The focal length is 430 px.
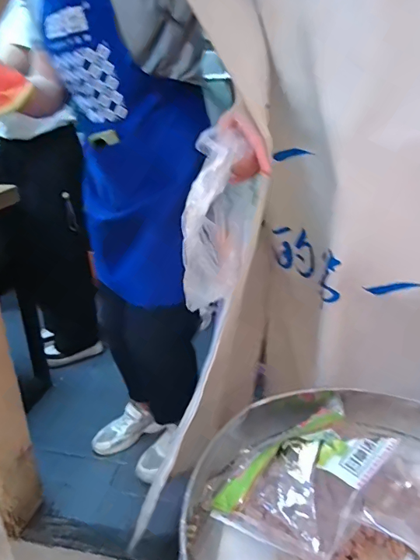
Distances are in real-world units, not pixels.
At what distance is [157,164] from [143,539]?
85.9 centimetres

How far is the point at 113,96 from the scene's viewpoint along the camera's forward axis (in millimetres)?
820

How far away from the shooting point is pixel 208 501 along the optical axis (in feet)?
1.902

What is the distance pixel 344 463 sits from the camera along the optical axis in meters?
0.501

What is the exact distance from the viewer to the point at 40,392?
5.109ft

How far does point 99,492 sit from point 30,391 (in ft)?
1.813

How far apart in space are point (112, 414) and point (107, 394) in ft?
0.231

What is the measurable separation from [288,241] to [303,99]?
29.3cm

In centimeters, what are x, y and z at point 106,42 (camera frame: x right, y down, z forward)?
(-18.7, -42.8, 78.0)

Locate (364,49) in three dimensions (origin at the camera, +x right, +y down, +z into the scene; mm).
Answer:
(248, -371, 696)

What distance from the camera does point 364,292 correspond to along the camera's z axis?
818mm

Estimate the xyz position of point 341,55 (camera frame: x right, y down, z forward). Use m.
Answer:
(0.218, -0.371, 0.717)

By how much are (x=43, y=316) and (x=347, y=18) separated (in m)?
1.421

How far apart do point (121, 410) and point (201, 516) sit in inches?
35.09

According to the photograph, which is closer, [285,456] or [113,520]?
[285,456]

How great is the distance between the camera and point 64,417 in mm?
1426

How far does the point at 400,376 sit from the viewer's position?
87.0 cm

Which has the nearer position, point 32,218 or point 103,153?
point 103,153

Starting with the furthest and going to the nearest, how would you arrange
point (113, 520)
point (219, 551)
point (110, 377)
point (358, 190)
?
point (110, 377) > point (113, 520) > point (358, 190) > point (219, 551)

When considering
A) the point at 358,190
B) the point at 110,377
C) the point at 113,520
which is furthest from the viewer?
the point at 110,377

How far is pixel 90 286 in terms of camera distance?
5.591 feet

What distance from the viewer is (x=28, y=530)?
1.066m
